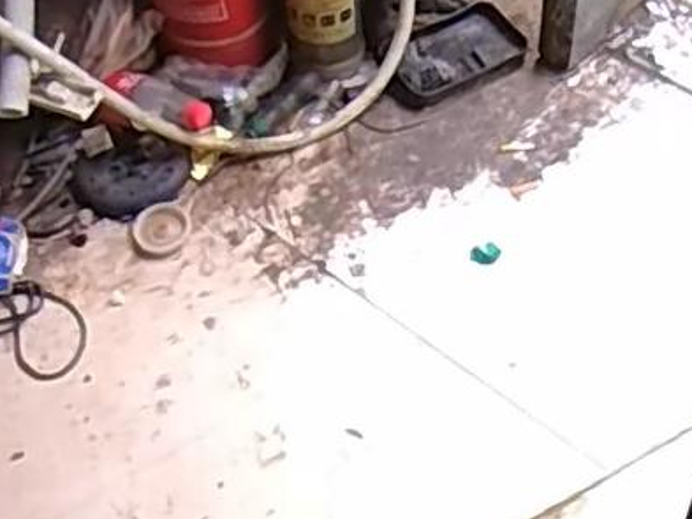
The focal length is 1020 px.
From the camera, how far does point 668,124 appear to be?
1195 mm

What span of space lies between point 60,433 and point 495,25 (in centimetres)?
71.5

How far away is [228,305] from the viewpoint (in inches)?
42.16

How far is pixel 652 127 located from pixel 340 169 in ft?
1.223

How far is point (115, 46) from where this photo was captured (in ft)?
3.745

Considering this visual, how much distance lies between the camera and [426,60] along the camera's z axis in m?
1.205

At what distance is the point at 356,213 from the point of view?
1.127 metres

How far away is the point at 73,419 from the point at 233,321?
18.3 centimetres

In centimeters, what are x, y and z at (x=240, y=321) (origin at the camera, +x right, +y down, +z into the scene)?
(-10.9, 6.2, 106.2)

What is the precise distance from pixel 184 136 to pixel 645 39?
593 mm

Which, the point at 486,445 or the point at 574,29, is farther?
the point at 574,29

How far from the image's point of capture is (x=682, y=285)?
3.509 ft

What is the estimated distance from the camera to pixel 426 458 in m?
0.953

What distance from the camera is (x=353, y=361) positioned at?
1.016 metres

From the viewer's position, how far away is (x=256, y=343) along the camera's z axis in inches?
40.94

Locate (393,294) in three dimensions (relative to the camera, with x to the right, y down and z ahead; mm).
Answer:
(50, 35, 1071)

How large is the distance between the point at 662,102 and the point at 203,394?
64.4 cm

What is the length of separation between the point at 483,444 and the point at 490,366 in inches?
3.30

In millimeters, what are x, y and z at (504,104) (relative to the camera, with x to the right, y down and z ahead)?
(191, -187, 1211)
